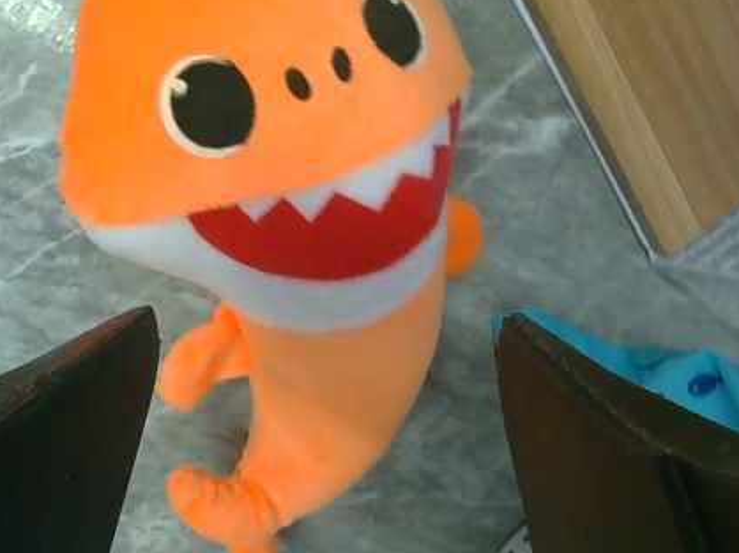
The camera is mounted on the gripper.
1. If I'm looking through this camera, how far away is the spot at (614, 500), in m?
0.084 meters
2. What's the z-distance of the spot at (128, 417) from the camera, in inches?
5.1 inches
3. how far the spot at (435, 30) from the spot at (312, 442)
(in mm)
137 millimeters
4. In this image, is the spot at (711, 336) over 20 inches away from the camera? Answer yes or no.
No
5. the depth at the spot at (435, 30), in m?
0.190 meters
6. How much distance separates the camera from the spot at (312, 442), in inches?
9.3 inches
